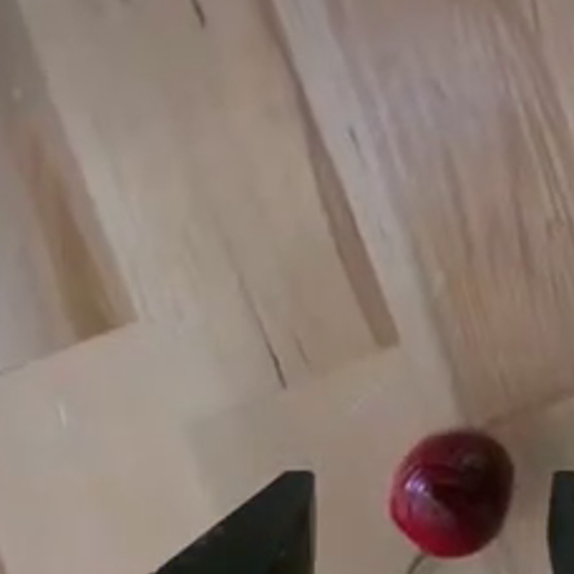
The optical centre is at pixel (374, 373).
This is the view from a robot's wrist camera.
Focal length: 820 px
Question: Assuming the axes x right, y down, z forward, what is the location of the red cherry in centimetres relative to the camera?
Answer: (1.3, 2.0, 13.9)

